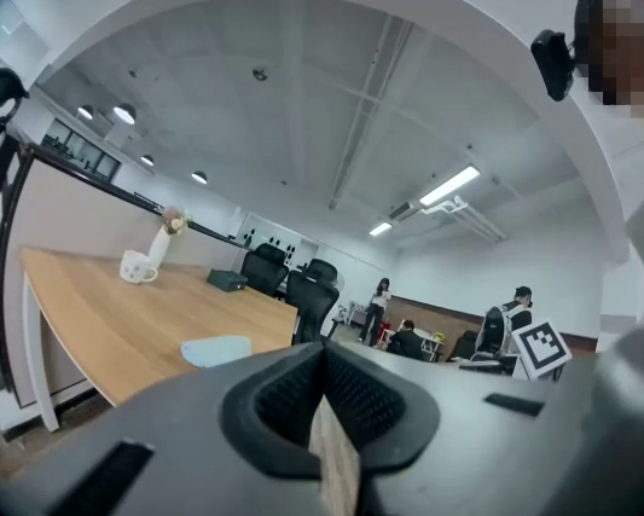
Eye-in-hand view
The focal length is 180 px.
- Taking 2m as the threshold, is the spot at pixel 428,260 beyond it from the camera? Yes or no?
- yes
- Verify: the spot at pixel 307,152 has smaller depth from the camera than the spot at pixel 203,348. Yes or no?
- no
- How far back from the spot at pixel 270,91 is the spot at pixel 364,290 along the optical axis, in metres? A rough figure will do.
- 3.0m
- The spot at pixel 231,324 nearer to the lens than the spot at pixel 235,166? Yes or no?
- yes
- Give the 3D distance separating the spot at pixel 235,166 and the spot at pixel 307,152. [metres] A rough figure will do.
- 2.7m
